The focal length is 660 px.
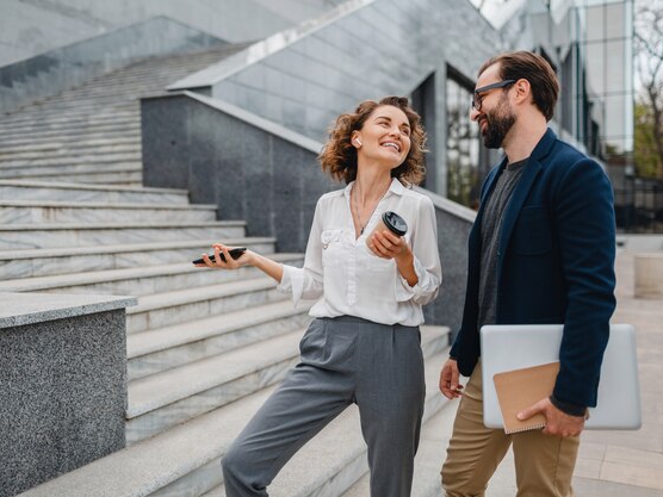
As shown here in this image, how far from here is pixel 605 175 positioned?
2.00 meters

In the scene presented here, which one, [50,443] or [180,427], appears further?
[180,427]

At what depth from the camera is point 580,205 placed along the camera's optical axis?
6.39 feet

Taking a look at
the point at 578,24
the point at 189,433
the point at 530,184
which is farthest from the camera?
the point at 578,24

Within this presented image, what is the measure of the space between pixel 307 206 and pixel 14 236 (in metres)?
3.22

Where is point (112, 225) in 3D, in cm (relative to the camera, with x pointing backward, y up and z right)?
(-603, 21, -201)

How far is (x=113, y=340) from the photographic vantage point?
10.6 feet

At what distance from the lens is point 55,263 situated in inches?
200

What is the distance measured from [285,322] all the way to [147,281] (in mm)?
1191

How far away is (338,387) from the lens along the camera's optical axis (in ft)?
7.66

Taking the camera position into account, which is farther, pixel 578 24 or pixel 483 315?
pixel 578 24

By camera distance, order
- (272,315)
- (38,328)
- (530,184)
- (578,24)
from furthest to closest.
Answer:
1. (578,24)
2. (272,315)
3. (38,328)
4. (530,184)

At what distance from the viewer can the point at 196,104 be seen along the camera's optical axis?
26.3ft

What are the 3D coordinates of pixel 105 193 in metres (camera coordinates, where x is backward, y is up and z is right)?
(-6.91, 0.58, -2.38)

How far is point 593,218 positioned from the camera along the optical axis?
1934 mm

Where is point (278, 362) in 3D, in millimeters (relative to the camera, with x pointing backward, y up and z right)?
(-4680, -816, -378)

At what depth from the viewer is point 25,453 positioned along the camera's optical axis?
2.83 m

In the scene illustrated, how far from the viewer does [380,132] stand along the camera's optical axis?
2.46 m

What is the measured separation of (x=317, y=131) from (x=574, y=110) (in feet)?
103

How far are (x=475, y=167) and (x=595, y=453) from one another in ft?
63.0

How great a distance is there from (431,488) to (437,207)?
11.0ft

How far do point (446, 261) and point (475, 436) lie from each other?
415 cm

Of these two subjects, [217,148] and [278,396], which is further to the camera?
[217,148]
